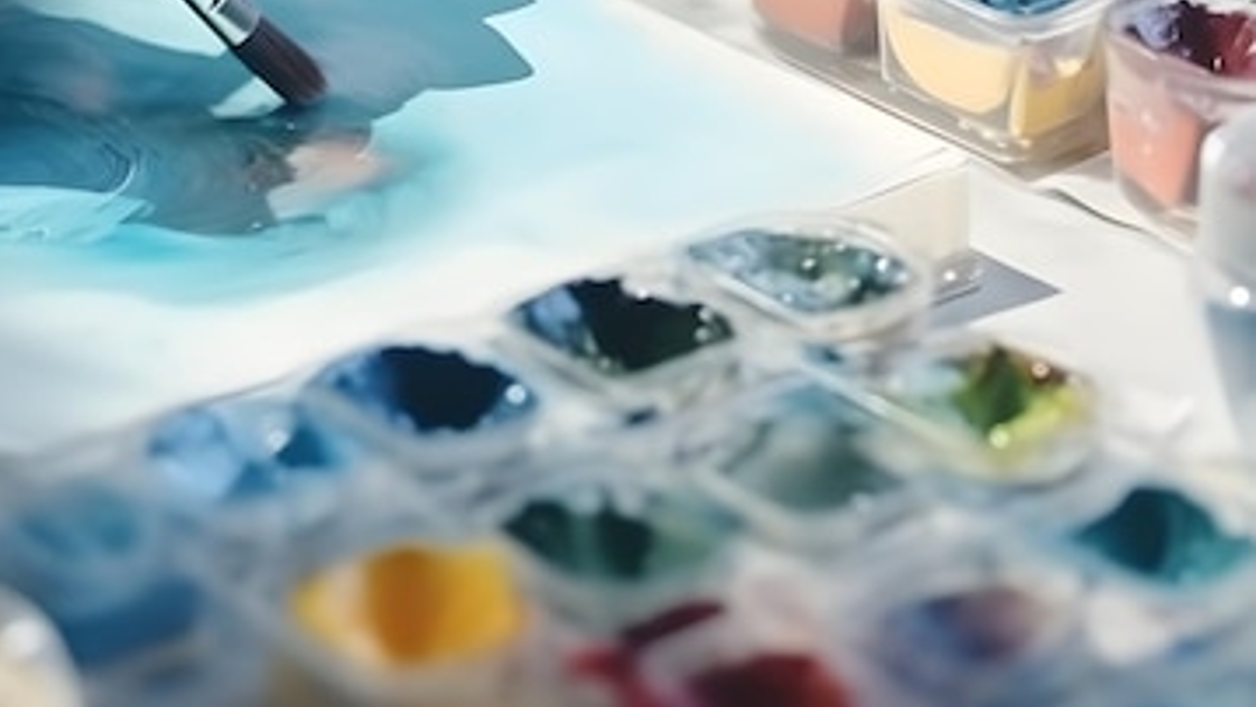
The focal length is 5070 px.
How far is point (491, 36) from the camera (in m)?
0.927
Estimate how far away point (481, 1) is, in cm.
94.1
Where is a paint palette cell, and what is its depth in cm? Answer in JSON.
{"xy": [991, 411], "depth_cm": 78.6}
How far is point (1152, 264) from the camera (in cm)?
85.9
